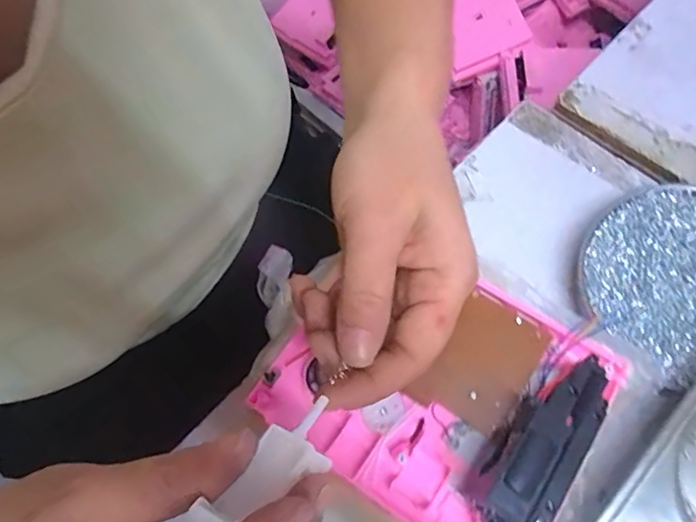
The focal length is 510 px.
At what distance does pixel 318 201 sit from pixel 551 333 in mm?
342

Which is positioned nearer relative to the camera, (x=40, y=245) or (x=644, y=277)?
(x=40, y=245)

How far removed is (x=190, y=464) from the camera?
158 millimetres

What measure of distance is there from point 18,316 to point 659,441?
303 mm

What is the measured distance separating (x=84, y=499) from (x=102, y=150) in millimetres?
139

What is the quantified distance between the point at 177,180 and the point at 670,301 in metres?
0.291

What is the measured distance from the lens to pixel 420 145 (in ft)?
0.710

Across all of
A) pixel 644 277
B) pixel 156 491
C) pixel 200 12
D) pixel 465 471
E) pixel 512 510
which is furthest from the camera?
pixel 644 277

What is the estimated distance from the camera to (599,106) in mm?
373

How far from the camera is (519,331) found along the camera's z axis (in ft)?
0.925

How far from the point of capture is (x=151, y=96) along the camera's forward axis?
231 mm

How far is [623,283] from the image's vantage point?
309mm

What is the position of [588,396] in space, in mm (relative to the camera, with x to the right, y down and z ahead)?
(121, 68, 244)

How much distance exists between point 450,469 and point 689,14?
0.408m

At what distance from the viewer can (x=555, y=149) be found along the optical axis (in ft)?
1.231

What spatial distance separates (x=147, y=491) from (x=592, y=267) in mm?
275

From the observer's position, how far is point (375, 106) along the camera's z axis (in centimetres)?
22.3

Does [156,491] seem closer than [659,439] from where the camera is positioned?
Yes

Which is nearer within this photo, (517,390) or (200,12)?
(200,12)

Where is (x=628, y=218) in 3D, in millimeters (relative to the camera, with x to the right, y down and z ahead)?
(184, -28, 322)

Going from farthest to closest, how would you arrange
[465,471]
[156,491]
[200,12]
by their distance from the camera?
[465,471] → [200,12] → [156,491]

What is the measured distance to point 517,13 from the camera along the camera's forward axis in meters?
0.720

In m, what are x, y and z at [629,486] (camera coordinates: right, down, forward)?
(0.143, 0.114, 0.243)
